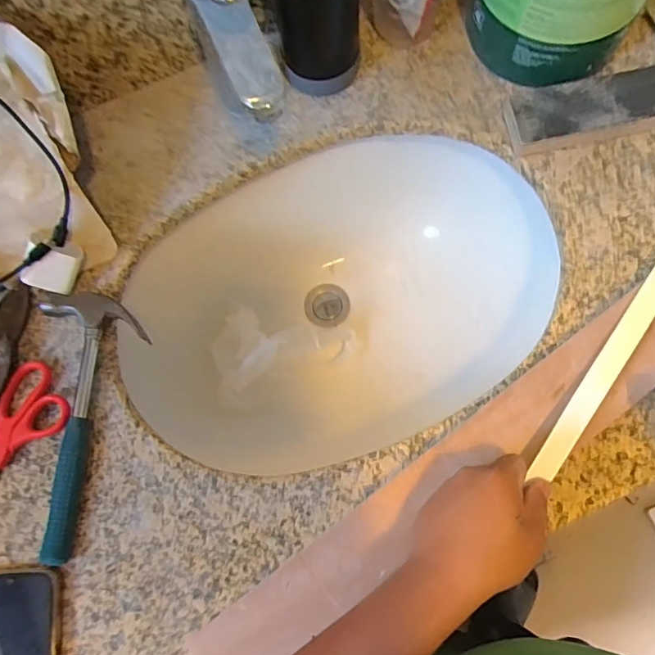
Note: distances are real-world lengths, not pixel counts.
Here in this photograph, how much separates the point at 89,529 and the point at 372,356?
386 mm

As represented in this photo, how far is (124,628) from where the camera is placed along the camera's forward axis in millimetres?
391

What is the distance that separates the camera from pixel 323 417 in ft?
1.949

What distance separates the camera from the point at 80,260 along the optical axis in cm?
49.0

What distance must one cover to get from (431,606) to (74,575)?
32.8 centimetres

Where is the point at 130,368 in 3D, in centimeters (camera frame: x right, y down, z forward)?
(-21.3, 5.0, 52.6)

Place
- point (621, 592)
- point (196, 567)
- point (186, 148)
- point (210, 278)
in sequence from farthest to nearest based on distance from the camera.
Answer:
point (621, 592) → point (210, 278) → point (186, 148) → point (196, 567)

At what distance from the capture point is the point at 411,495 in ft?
1.297

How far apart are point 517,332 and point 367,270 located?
22.2cm

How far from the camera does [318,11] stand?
19.56 inches

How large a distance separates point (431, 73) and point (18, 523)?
2.010 ft

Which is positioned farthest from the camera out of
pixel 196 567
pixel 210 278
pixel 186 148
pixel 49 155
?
pixel 210 278

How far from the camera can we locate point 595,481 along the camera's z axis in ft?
1.325

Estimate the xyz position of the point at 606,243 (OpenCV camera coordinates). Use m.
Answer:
(0.275, -0.076, 0.481)

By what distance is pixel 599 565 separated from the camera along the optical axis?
3.794 ft

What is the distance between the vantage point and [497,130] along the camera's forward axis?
530 mm

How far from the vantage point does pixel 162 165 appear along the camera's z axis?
544mm

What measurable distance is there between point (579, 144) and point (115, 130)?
48.4 cm

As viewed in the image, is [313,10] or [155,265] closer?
[313,10]

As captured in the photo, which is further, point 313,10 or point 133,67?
point 133,67

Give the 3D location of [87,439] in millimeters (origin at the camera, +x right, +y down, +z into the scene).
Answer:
(-226, 110, 448)

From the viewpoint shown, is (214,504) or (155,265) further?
(155,265)

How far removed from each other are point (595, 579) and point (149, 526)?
1.241m
